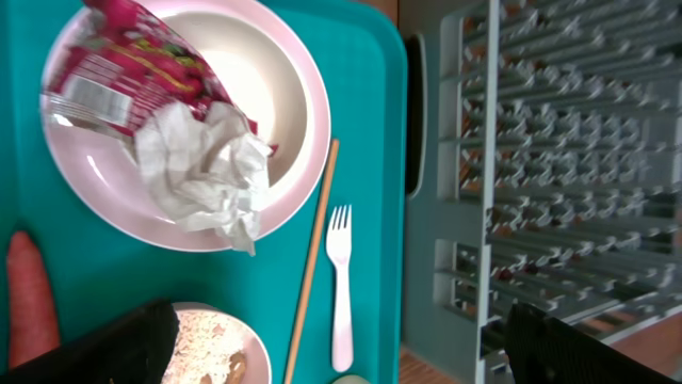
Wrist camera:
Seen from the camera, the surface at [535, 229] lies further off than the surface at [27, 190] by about 216 millimeters.
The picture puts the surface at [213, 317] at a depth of 252 millimeters.
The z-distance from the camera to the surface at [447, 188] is 301 millimeters.
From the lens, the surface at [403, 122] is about 325 millimeters away.
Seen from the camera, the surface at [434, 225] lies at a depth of 312 millimeters.
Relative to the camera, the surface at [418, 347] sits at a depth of 338 millimeters.
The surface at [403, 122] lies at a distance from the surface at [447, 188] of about 75 millimeters.
